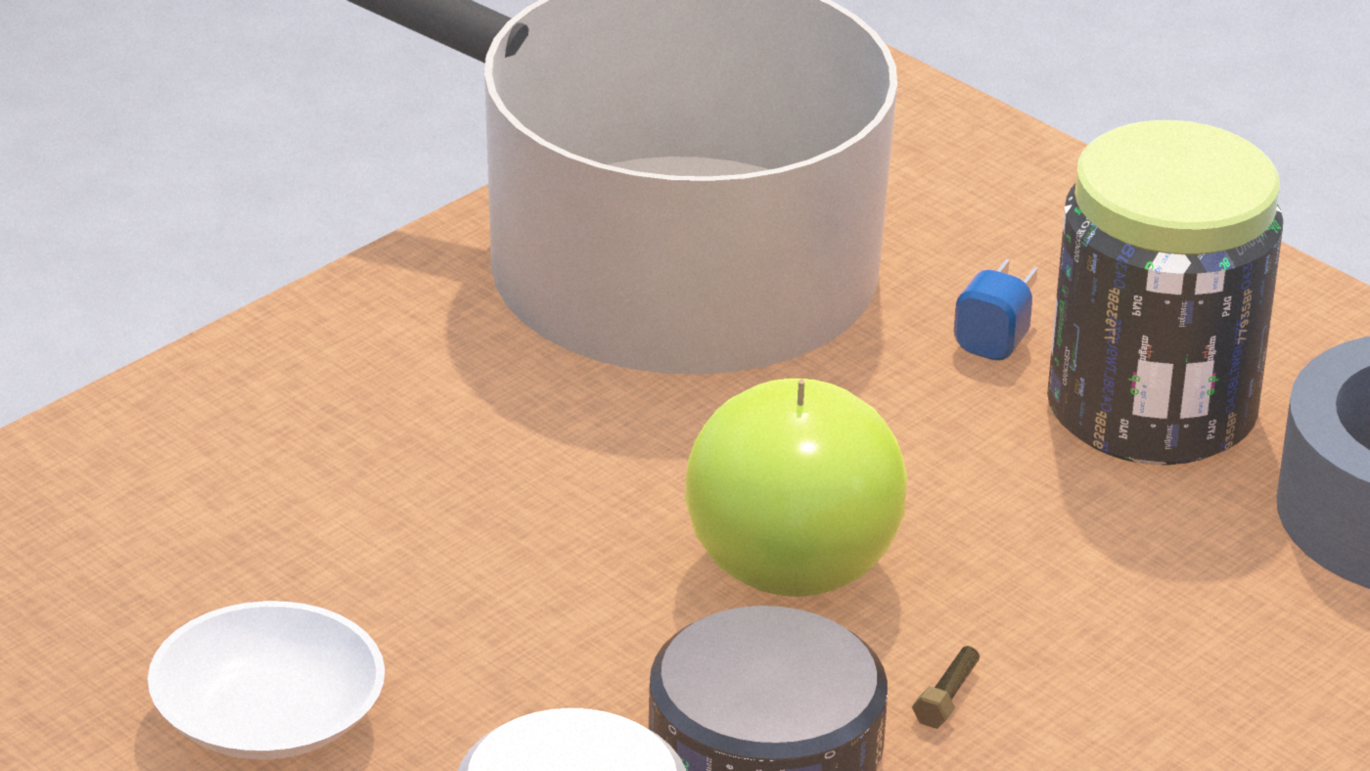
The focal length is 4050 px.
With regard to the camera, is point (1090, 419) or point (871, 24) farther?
point (871, 24)

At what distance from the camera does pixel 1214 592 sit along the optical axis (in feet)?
5.063

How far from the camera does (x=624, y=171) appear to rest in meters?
1.600

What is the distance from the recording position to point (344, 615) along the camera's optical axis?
151.8cm

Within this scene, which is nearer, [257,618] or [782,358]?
[257,618]

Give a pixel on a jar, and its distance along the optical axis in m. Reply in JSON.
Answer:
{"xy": [1165, 292], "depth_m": 1.556}

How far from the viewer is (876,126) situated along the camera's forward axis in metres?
1.634

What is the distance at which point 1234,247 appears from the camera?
1.553 meters

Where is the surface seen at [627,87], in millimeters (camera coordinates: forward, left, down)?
(1758, 25, -129)

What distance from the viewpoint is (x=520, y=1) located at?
375.2 cm

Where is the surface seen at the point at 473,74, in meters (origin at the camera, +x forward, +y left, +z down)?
(3.641, 0.191, -0.280)

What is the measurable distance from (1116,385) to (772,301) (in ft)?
0.484

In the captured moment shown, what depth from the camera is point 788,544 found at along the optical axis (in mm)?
1490

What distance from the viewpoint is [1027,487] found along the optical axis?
159.5 centimetres

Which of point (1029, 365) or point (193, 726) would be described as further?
point (1029, 365)

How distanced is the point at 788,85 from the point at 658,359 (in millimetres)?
164

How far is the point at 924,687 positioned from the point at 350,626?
0.212m

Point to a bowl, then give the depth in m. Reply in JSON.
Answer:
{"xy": [266, 679], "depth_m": 1.479}

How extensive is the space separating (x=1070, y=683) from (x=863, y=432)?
120 millimetres
